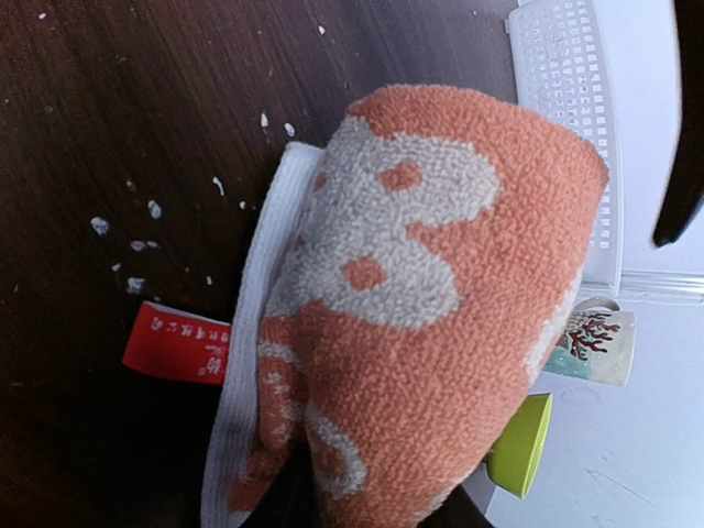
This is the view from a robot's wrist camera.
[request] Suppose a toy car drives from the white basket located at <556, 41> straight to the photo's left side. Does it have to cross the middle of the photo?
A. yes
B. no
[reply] A
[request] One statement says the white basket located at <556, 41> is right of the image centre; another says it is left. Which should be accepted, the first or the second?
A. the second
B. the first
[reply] B
